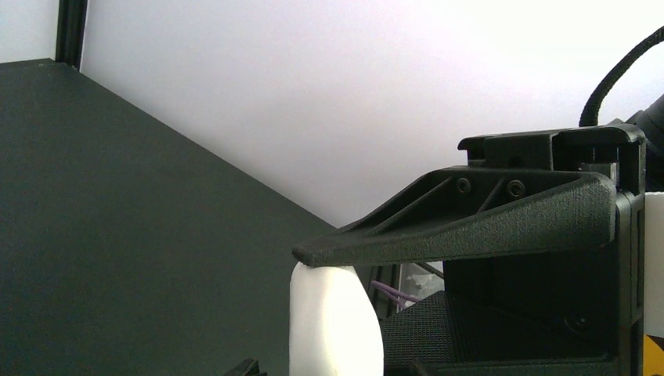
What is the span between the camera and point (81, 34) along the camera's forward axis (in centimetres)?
64.5

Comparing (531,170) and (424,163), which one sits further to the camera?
(424,163)

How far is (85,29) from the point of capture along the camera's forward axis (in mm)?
640

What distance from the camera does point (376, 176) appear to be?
64.2 centimetres

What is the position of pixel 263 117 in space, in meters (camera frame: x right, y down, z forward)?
(-0.134, -0.137, 0.638)

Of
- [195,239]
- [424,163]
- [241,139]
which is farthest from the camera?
[241,139]

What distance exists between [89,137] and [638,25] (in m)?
0.82

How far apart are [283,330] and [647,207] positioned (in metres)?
0.42

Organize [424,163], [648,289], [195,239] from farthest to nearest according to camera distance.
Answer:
1. [424,163]
2. [195,239]
3. [648,289]

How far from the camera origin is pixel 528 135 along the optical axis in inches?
4.91

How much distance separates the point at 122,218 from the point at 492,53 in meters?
0.58

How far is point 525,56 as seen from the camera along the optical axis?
1.660 feet

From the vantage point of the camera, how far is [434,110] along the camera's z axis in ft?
1.86

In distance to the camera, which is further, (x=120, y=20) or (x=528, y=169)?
(x=120, y=20)

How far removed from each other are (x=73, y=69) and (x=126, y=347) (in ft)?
1.88

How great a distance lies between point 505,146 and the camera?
133 mm

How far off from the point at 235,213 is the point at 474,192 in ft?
1.59

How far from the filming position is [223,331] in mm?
402

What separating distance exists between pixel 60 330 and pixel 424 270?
51.5cm

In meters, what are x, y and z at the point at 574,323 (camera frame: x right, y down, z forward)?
(0.080, 0.044, 0.113)

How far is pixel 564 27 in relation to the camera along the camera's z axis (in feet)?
1.58

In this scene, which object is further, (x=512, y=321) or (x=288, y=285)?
(x=288, y=285)

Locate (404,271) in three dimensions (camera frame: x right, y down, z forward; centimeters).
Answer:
(12.8, 14.8, 62.6)
